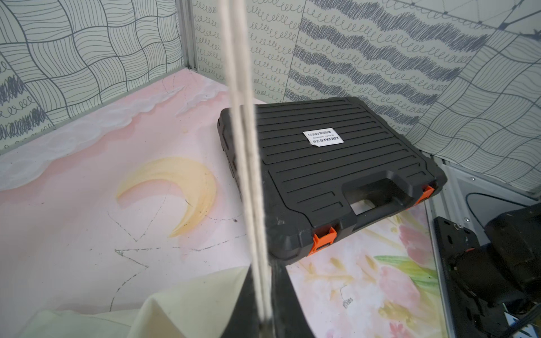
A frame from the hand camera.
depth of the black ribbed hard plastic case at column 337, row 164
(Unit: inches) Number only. 12.4
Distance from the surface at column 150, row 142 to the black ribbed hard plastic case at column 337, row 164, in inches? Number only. 14.0
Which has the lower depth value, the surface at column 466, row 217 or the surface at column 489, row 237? surface at column 489, row 237
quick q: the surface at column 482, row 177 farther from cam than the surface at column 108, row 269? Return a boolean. true
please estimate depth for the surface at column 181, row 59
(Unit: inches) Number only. 24.4
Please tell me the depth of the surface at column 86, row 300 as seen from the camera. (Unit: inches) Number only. 8.4
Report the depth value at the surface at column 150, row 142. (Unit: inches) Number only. 14.8
